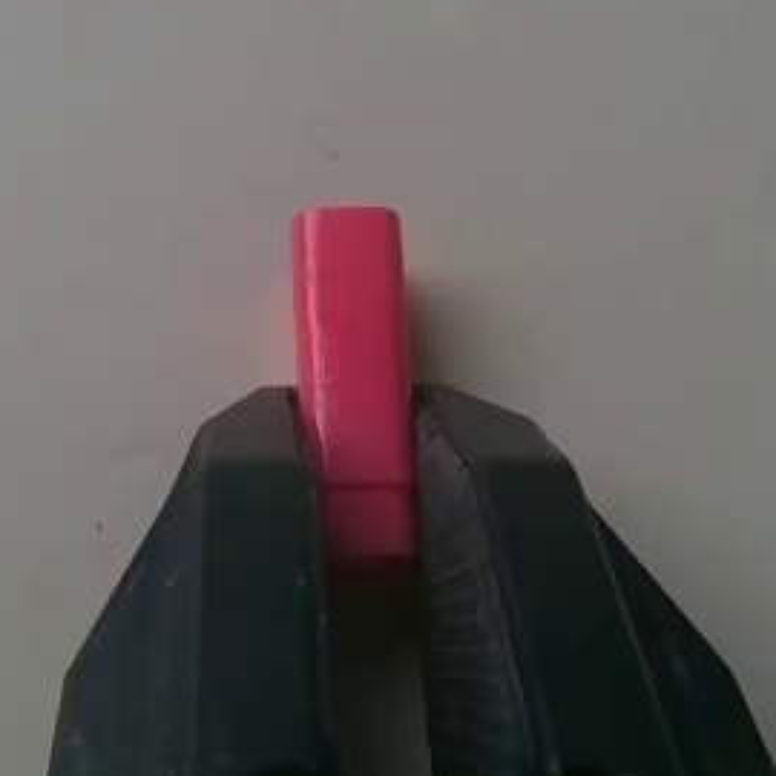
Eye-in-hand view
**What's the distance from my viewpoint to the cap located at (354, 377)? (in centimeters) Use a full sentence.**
Measured from the camera, the cap located at (354, 377) is 9.5 centimeters away.

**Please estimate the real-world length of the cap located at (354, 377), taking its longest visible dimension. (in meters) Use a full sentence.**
At its longest, the cap located at (354, 377) measures roughly 0.031 meters.

